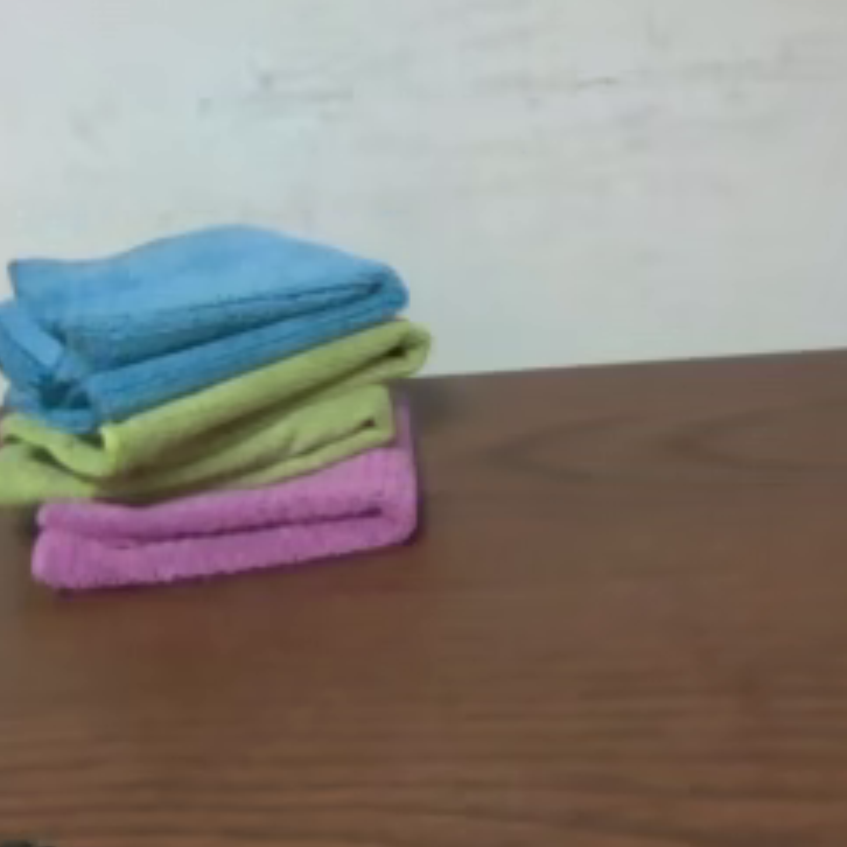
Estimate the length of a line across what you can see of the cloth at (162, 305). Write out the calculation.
True size ≈ 14.4 cm
Edge pixels: (1, 366), (319, 246)
Size in the image = √((319 − 1)² + (366 − 246)²) = 340 px
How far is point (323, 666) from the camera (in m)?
0.41
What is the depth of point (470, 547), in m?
0.47
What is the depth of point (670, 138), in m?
0.61
